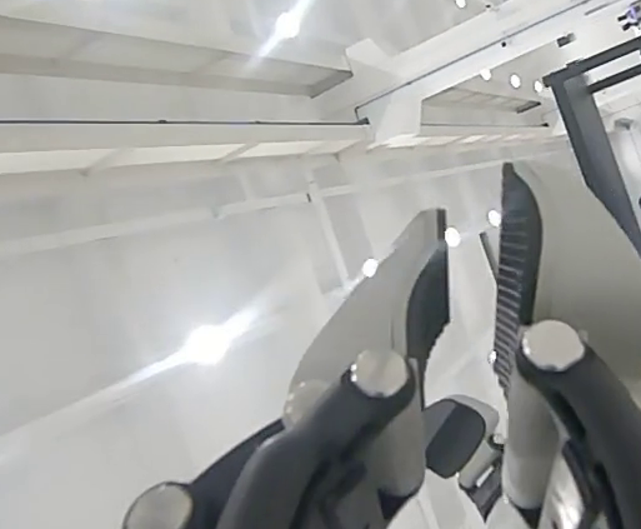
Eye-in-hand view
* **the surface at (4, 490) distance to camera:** 4.37 meters
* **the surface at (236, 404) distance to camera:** 5.31 meters
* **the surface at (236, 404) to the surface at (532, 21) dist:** 4.37 meters
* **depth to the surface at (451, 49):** 5.65 meters
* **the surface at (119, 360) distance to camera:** 4.93 meters
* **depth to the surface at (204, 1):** 5.14 meters
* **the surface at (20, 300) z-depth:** 4.67 meters
